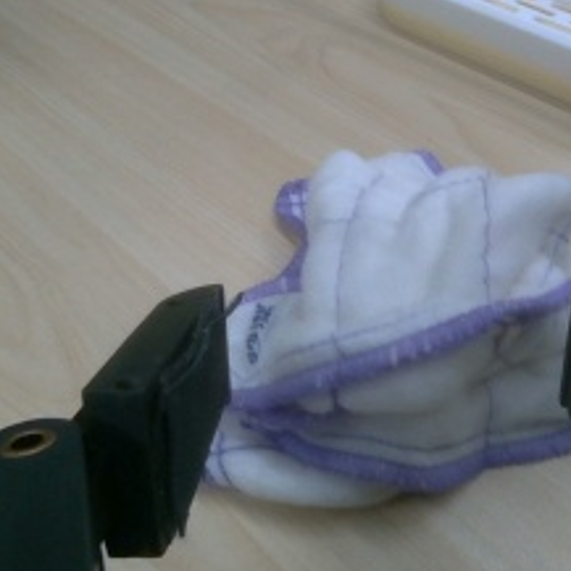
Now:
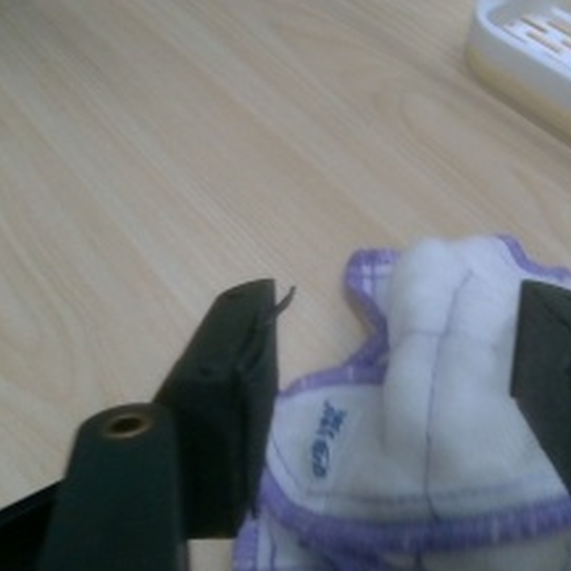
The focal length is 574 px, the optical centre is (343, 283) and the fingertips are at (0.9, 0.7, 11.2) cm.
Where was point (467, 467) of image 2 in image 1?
[369, 312]
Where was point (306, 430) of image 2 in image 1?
[243, 331]
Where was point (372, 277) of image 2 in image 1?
[300, 204]
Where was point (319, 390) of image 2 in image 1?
[255, 300]
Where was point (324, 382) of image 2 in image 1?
[261, 295]
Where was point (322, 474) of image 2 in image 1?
[255, 360]
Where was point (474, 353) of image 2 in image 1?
[379, 229]
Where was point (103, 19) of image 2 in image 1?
[33, 19]
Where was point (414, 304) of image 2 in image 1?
[325, 200]
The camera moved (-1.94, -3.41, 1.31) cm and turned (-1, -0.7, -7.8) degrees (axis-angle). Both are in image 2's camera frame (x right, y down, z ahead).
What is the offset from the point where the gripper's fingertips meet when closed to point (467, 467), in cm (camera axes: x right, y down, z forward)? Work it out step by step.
Same point in image 1: (369, 312)
Lens distortion: small
Corrected for the turn = (369, 312) rotated by (1, 0.7, 7.8) degrees = (372, 306)
Parallax in y = 306 - 467 = -161 px
Pixels from centre = 306 - 283 = 23 px
Depth = (focal length * move down - pixels from centre * move ahead) / parallax = (574 * (-3.41) - 23 * 1.31) / (-161) = (-1957.34 - 30.13) / (-161) = -1987.47 / (-161) = 12.3 cm
Right of the camera = (x - centre x) * depth / focal length = (467 - 343) * 12.3 / 574 = 2.7 cm
Down from the camera = (y - centre y) * depth / focal length = (467 - 283) * 12.3 / 574 = 3.9 cm
From the fingertips = (right, down, depth) - fingertips = (2.7, 3.9, 12.3) - (0.9, 0.7, 11.2) = (1.8, 3.2, 1.1) cm
Between the fingers? no
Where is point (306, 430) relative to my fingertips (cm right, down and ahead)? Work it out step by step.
Same point in image 1: (243, 331)
Lens distortion: small
Corrected for the turn = (243, 331) rotated by (1, 0.7, 7.8) degrees = (245, 307)
Parallax in y = 307 - 430 = -123 px
Pixels from centre = 307 - 283 = 24 px
Depth = (focal length * move down - pixels from centre * move ahead) / parallax = (574 * (-3.41) - 24 * 1.31) / (-123) = (-1957.34 - 31.44) / (-123) = -1988.78 / (-123) = 16.2 cm
Right of the camera = (x - centre x) * depth / focal length = (306 - 343) * 16.2 / 574 = -1.0 cm
Down from the camera = (y - centre y) * depth / focal length = (430 - 283) * 16.2 / 574 = 4.1 cm
From the fingertips = (right, down, depth) - fingertips = (-1.0, 4.1, 16.2) - (0.9, 0.7, 11.2) = (-1.9, 3.4, 5.0) cm
Between the fingers? no
